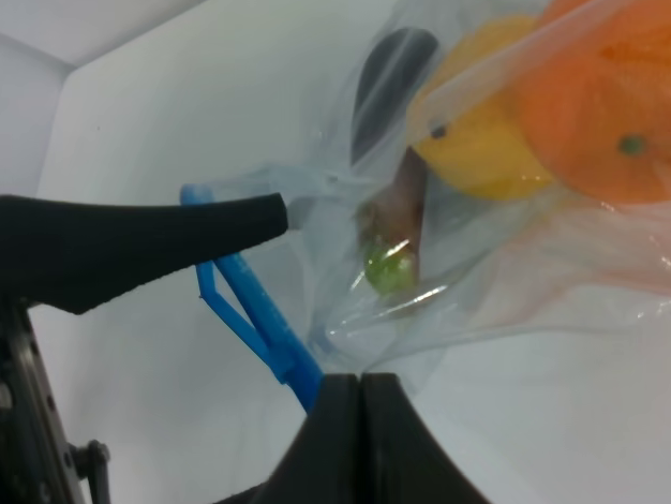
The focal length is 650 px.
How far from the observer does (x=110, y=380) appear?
539 millimetres

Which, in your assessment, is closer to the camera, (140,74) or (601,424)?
(601,424)

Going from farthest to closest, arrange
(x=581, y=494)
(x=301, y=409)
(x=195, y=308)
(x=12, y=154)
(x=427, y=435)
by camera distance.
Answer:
(x=12, y=154)
(x=195, y=308)
(x=301, y=409)
(x=581, y=494)
(x=427, y=435)

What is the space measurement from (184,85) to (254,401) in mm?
286

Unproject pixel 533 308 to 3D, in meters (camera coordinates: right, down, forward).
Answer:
(0.084, 0.024, 0.279)

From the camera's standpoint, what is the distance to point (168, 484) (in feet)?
1.488

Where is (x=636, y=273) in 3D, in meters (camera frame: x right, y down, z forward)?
(0.115, 0.008, 0.251)

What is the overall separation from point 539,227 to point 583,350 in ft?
0.175

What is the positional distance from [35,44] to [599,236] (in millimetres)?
667

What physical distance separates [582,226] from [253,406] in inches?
9.33

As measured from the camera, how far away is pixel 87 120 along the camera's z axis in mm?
687

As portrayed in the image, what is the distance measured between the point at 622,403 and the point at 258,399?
0.725ft

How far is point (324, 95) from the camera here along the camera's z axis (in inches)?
16.54

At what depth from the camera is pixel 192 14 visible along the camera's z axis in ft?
1.873

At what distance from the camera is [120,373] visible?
530 millimetres

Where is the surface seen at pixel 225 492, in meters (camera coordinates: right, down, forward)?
(-0.068, 0.150, 0.410)

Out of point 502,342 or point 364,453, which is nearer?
point 364,453

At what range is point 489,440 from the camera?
0.290 m

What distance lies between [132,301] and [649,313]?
1.335ft

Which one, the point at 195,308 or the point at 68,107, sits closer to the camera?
the point at 195,308

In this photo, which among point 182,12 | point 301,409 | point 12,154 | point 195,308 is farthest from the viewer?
point 12,154

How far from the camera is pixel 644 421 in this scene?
247mm

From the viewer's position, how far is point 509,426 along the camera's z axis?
0.935 feet
